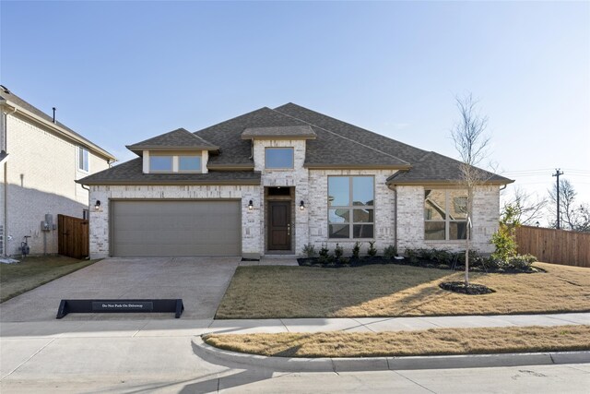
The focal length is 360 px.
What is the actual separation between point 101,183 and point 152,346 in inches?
430

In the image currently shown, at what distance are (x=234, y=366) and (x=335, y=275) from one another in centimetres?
694

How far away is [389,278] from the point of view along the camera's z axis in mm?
11586

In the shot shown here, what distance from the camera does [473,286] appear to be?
10359mm

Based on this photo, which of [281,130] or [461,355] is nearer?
[461,355]

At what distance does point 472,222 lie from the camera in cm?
1566

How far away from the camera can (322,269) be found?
12867 mm

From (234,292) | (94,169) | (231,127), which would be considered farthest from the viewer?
(94,169)

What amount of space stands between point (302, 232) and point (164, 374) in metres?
10.5

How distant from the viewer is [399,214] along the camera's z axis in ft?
50.9

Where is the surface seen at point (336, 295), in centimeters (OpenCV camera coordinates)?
(109, 257, 952)

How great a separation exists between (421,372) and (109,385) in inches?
170

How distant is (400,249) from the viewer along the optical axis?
1539 centimetres

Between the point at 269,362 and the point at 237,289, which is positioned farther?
the point at 237,289

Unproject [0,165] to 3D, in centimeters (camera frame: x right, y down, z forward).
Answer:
(-1218, -130, 1509)

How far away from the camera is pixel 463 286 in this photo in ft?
34.1

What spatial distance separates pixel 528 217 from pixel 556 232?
10426 mm

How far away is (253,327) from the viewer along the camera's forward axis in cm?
715

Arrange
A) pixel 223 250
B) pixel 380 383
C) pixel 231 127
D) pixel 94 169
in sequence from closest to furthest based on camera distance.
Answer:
pixel 380 383 < pixel 223 250 < pixel 231 127 < pixel 94 169

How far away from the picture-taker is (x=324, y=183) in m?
15.6

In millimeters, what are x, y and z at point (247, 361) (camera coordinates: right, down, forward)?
(-715, 2470, 5492)

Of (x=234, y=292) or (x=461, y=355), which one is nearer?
(x=461, y=355)

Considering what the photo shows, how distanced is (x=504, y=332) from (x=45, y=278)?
42.0ft
